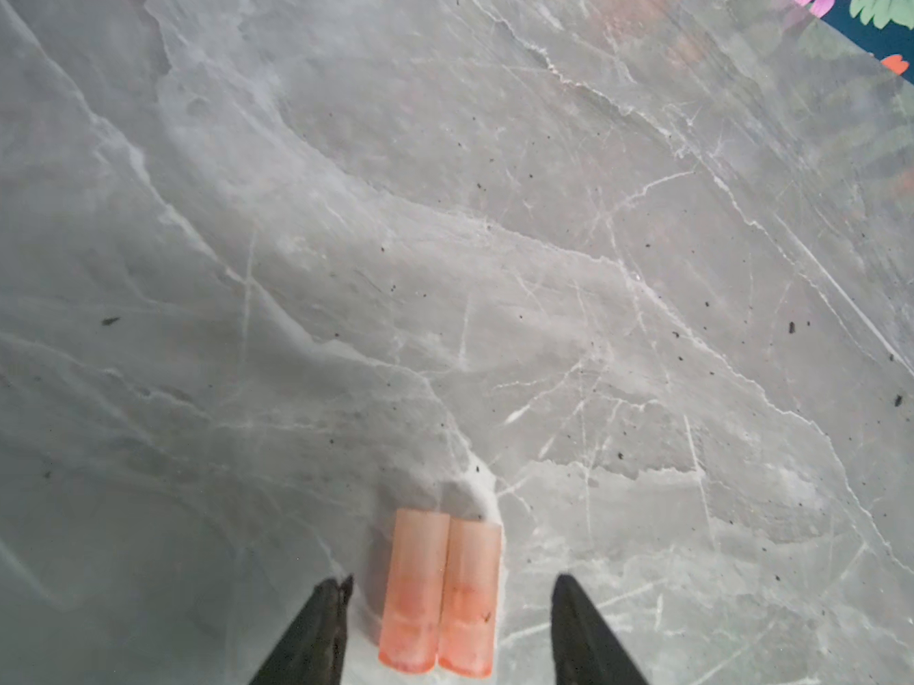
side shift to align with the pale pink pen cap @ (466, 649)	0.5cm to the right
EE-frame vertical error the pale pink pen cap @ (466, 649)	3.4cm down
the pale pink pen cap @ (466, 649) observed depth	12.1cm
